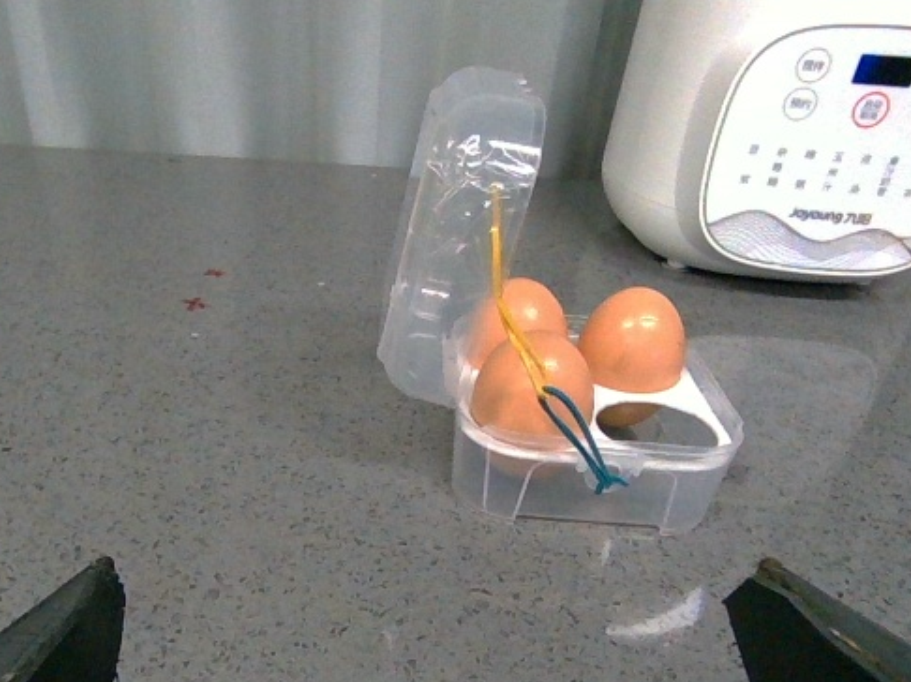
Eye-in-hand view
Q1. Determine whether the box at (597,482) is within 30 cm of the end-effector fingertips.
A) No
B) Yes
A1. B)

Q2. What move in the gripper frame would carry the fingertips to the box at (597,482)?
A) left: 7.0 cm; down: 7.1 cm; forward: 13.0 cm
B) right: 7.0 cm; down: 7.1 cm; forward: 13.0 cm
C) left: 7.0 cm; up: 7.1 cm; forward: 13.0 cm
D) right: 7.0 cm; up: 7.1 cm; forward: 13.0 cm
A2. B)

